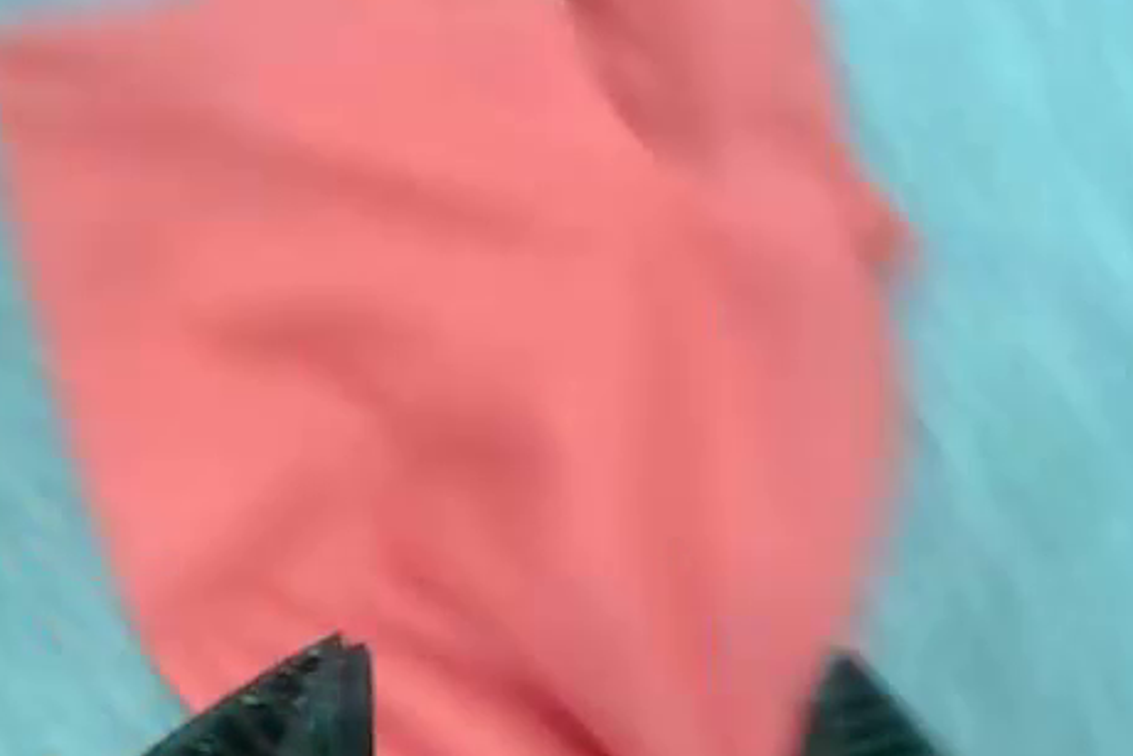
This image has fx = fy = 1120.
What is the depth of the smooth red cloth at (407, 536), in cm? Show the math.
Real size ~ 16.3 cm
Endpoints: (104, 536), (870, 536)
Size in pixels = 870 - 104 = 766 px
Depth = focal length * real size / size in pixels = 1120 * 16.3 / 766 = 23.8 cm
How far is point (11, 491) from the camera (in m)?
0.23
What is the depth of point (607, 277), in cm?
22.4
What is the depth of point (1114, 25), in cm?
22.2
